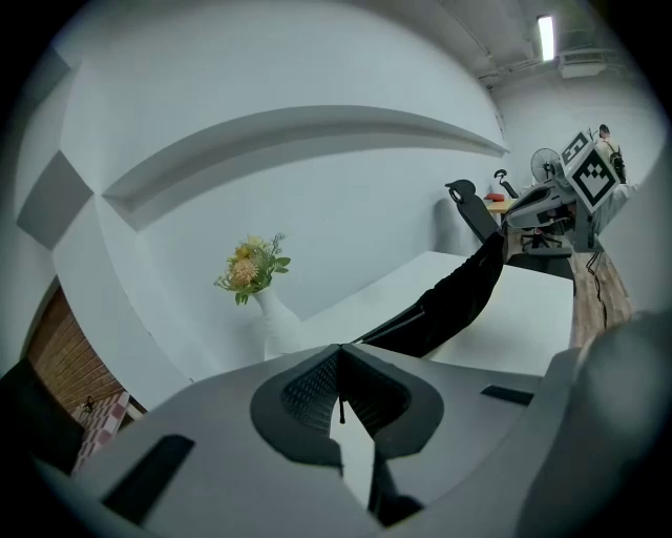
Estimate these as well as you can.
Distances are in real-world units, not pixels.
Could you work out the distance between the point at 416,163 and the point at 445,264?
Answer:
29.8 inches.
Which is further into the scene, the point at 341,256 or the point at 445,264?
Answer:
The point at 341,256.
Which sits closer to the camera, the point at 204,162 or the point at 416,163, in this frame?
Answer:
The point at 204,162.
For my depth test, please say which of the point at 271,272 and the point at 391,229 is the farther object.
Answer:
The point at 391,229.
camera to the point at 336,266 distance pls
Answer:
30.0 inches.
